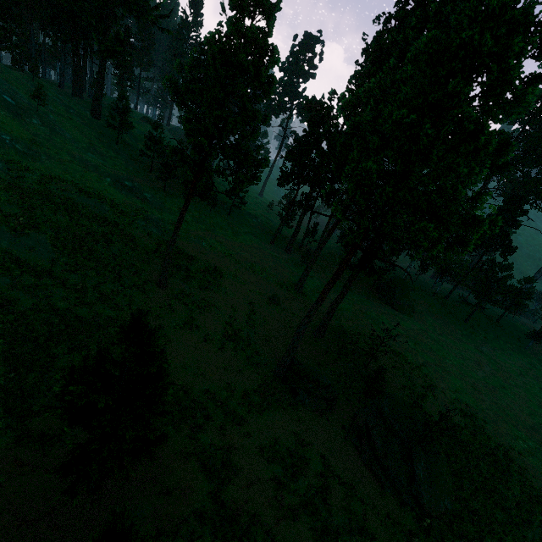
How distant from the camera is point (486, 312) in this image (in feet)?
204

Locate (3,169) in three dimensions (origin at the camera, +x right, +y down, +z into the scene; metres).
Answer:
(-25.68, -9.73, 26.05)

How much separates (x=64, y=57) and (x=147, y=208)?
174ft

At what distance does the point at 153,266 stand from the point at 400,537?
92.5ft

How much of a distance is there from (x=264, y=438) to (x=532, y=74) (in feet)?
83.4

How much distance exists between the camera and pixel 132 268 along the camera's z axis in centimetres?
2602

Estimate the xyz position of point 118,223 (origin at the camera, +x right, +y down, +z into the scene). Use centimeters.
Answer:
(-1734, -543, 3075)

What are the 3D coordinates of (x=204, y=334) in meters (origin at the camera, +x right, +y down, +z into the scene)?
(-5.80, 5.50, 23.62)

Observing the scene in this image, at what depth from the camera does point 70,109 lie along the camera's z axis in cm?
4794

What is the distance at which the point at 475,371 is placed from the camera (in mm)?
40281

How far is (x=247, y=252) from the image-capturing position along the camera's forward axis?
43.1 metres

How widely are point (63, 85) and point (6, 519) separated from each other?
82.4 metres

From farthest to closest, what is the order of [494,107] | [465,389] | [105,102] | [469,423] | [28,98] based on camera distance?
1. [105,102]
2. [28,98]
3. [465,389]
4. [469,423]
5. [494,107]

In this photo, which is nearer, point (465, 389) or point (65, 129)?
point (465, 389)

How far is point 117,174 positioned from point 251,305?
26.8m

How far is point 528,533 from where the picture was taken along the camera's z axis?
19.1 meters

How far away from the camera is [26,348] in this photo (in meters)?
15.5

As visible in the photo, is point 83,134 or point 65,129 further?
point 83,134

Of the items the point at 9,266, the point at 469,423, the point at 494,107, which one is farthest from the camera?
the point at 469,423

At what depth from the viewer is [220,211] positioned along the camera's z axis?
51500 mm

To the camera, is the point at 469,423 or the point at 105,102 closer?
the point at 469,423

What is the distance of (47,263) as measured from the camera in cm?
2067

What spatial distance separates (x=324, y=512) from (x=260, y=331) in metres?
15.4
